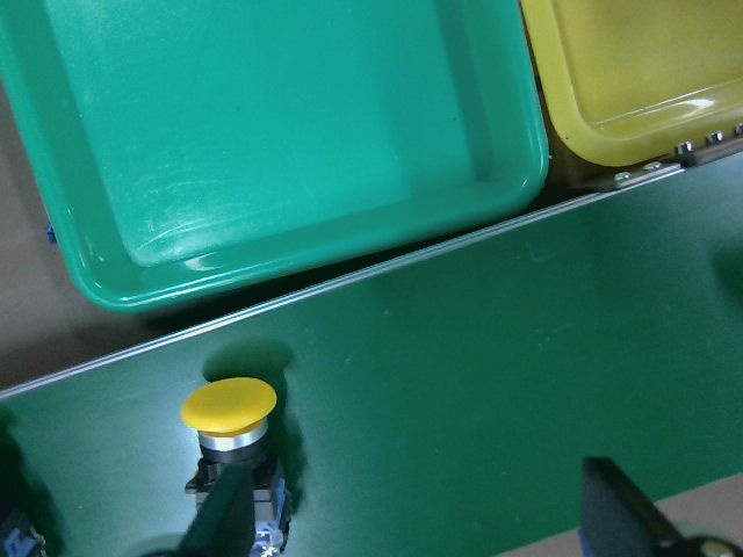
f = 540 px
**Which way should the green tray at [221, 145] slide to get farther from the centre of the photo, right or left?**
left

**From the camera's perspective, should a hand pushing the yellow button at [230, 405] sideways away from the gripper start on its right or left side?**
right

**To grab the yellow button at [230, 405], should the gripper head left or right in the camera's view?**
left

